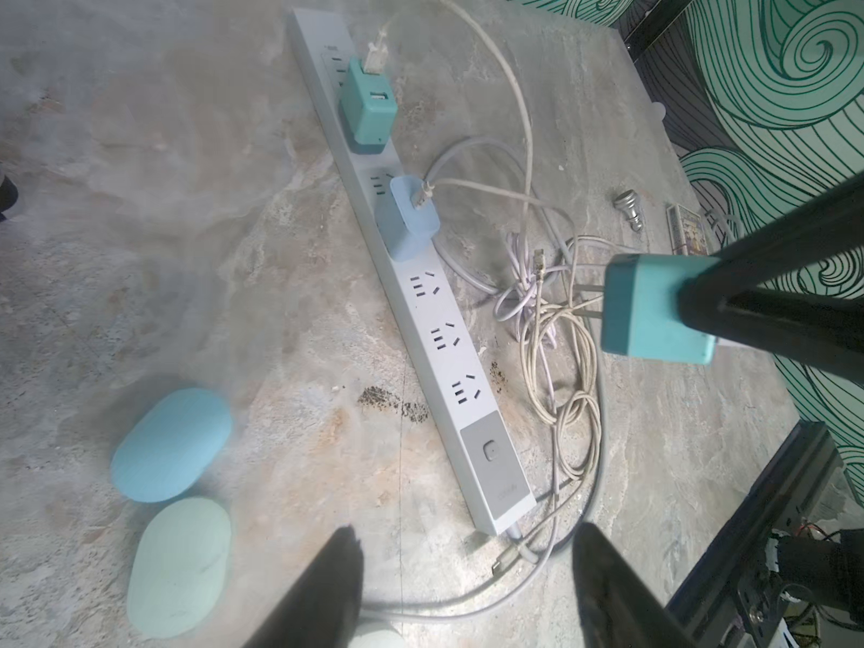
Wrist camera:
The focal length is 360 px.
| the teal charger near (x=365, y=95) above/below tool axis (wrist cam) | 4.4 inches up. |
| left or right from the gripper to the teal charger near (x=365, y=95) | Left. |
| the teal charger near (x=365, y=95) forward offset from the fingertips along the approach axis | 9.1 inches. |
